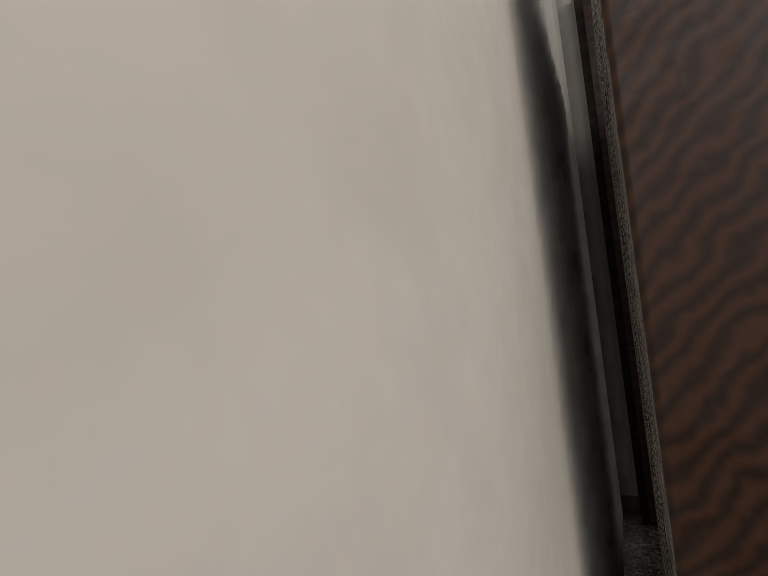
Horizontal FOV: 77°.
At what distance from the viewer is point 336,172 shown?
19.7 cm

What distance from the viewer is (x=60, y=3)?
0.331 ft

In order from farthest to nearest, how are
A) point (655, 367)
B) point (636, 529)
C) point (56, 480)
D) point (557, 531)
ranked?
1. point (636, 529)
2. point (655, 367)
3. point (557, 531)
4. point (56, 480)

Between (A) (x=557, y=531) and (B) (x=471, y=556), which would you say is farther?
(A) (x=557, y=531)

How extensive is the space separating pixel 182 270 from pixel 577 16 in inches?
91.76

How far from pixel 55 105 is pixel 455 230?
26.7 cm

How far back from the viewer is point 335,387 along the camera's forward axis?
0.177 metres

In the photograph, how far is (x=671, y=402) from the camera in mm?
605

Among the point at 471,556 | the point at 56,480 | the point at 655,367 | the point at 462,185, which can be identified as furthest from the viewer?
the point at 655,367

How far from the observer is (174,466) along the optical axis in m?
0.112

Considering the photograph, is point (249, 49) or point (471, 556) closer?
point (249, 49)

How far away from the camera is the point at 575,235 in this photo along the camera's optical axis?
4.734 feet

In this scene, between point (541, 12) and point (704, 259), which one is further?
point (541, 12)

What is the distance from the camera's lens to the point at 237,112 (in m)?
0.147

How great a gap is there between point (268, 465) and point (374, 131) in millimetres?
162

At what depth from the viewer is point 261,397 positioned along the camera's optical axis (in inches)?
5.56

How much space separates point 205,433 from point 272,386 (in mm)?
28

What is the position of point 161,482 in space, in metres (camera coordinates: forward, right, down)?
(0.109, -0.050, 0.044)

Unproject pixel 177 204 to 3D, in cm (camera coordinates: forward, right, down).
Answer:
(12.2, -5.2, -2.1)

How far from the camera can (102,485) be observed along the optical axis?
97 mm

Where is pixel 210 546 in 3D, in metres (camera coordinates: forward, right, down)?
(0.119, -0.043, 0.064)

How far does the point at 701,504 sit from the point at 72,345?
28.35 inches

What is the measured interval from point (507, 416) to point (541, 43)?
1065 millimetres
